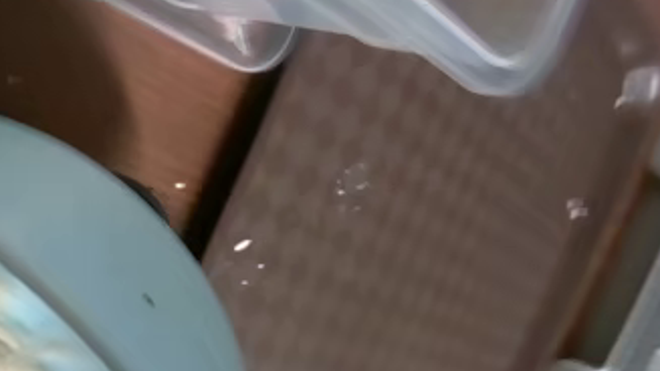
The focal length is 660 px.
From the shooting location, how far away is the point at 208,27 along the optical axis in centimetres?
20.8

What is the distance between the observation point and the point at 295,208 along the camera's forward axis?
10.14 inches

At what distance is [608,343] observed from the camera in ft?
1.571

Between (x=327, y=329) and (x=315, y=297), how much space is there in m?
0.021

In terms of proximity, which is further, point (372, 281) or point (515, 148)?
point (515, 148)

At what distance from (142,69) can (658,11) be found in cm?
36.8

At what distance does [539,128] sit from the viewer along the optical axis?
377 millimetres

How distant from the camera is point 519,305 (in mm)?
422

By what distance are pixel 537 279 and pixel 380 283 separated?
0.160 m

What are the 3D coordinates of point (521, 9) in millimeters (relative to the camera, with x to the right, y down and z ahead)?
(41, -38, 154)

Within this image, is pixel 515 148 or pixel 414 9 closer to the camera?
pixel 414 9

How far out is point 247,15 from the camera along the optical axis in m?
0.216

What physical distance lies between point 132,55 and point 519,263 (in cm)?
28.6

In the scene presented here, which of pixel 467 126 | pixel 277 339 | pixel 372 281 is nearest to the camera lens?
pixel 277 339

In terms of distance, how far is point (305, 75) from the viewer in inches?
9.60

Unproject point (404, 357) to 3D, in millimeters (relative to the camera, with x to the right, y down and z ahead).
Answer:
(38, 90, 342)

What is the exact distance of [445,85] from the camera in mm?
307

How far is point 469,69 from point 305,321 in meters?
0.161

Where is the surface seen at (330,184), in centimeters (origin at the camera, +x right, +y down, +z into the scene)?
(-0.1, 0.0, 26.8)

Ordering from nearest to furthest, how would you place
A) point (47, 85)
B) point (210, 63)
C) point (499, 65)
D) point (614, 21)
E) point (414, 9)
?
point (414, 9) < point (499, 65) < point (47, 85) < point (210, 63) < point (614, 21)

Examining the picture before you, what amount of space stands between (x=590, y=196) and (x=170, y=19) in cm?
33.4

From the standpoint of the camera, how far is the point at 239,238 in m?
0.239

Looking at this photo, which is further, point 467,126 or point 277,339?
point 467,126
